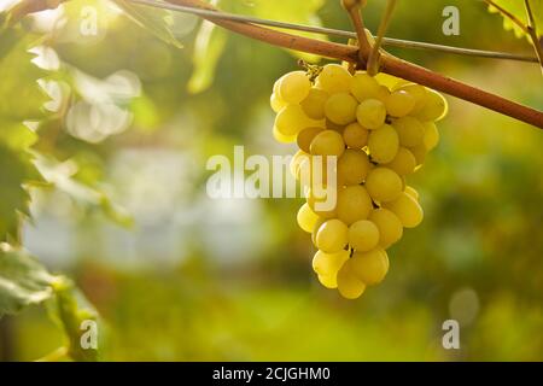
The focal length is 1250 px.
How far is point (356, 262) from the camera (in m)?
0.830
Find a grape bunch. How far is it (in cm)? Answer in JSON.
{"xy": [360, 168], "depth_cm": 82.7}
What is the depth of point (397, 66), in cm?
80.6
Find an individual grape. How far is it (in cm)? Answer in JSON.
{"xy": [407, 210], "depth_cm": 84.6}
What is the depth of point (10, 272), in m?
1.010
